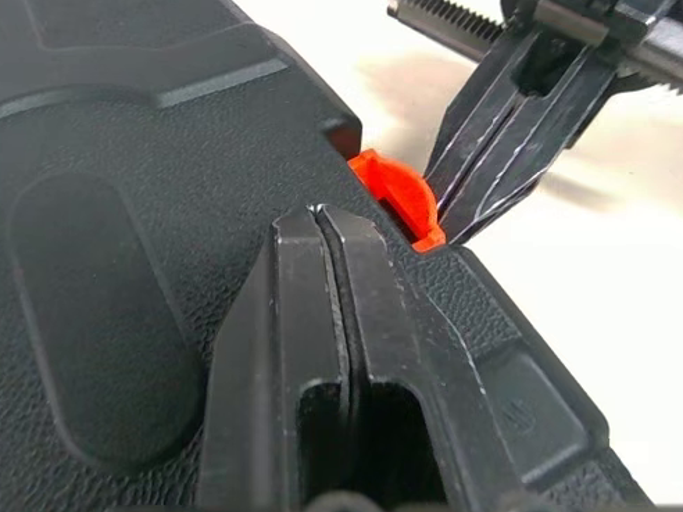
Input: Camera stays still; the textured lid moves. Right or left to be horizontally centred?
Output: right
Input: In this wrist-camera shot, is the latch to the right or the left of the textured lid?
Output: right
